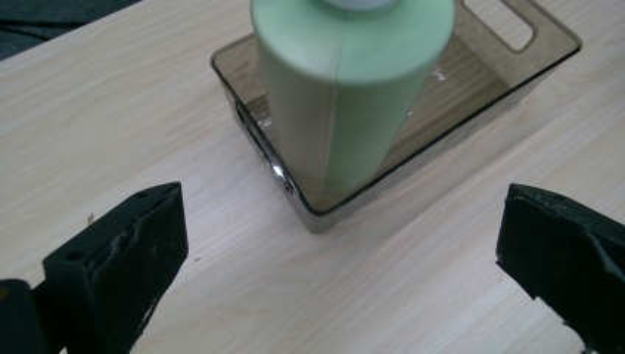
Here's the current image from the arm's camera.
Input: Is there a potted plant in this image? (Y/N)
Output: N
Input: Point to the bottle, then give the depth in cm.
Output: (347, 89), 12.4 cm
